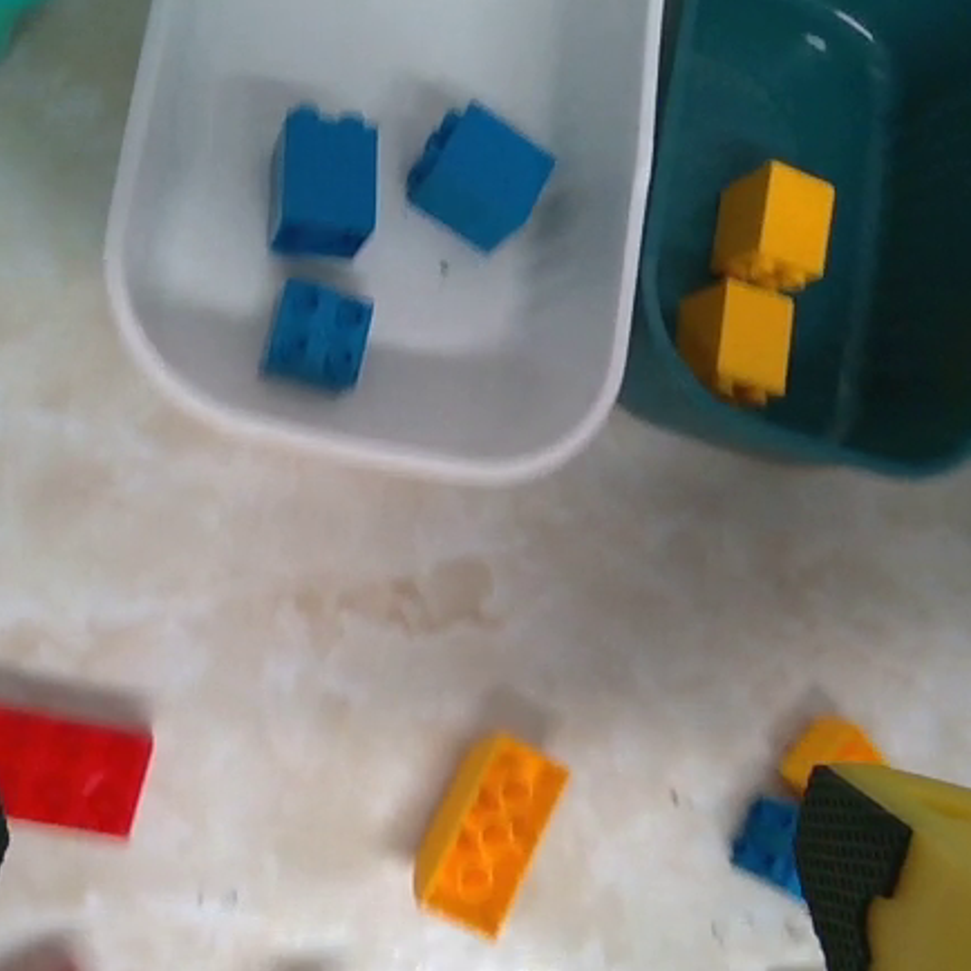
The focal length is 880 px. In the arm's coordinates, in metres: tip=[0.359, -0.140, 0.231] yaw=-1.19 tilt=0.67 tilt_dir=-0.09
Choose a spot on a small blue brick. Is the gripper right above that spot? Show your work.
Small blue brick: at (314, 350)
Going straight down, the gripper lands at: (178, 660)
Offset right in the image ~ 0.039 m
Offset up in the image ~ 0.105 m
Image right, in the arm's axes = (cos(yaw), sin(yaw)) = (cos(-1.19), sin(-1.19)) = (0.372, -0.928)
Image up, in the arm's axes = (-sin(yaw), cos(yaw)) = (0.928, 0.372)
Move = offset right * image right + offset up * image up = 0.039 * (0.372, -0.928) + 0.105 * (0.928, 0.372) = (0.112, 0.003) m
New position = tip + move = (0.359, -0.140) + (0.112, 0.003) = (0.471, -0.137) m
Length of the move = sqrt(0.112**2 + 0.003**2) = 0.112 m
Lined up (within 0.02 m)? 0.112 >= 0.02, so no
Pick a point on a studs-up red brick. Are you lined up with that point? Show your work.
Studs-up red brick: at (72, 775)
Going straight down, the gripper lands at: (178, 660)
Offset right in the image ~ -0.032 m
Offset up in the image ~ -0.032 m
Image right, in the arm's axes = (cos(yaw), sin(yaw)) = (cos(-1.19), sin(-1.19)) = (0.372, -0.928)
Image up, in the arm's axes = (-sin(yaw), cos(yaw)) = (0.928, 0.372)
Move = offset right * image right + offset up * image up = -0.032 * (0.372, -0.928) + (-0.032) * (0.928, 0.372) = (-0.042, 0.018) m
New position = tip + move = (0.359, -0.140) + (-0.042, 0.018) = (0.317, -0.122) m
Length of the move = sqrt((-0.042)**2 + 0.018**2) = 0.046 m
Lined up (within 0.02 m)? 0.046 >= 0.02, so no
